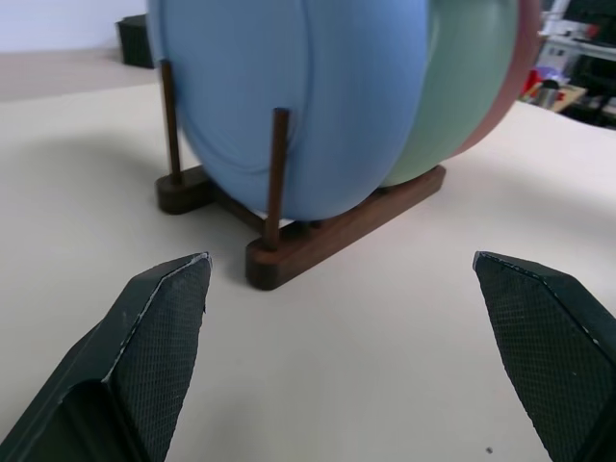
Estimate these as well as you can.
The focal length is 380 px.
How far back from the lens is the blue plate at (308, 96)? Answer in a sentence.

The blue plate at (308, 96) lies at roughly 15.8 cm from the camera.

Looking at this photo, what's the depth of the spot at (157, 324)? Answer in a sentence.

In camera coordinates, the spot at (157, 324) has a depth of 7.0 cm.

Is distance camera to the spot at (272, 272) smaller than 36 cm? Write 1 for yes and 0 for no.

1

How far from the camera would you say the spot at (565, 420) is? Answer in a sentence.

The spot at (565, 420) is at a depth of 6.7 cm.

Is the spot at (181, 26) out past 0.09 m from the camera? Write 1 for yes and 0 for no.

1

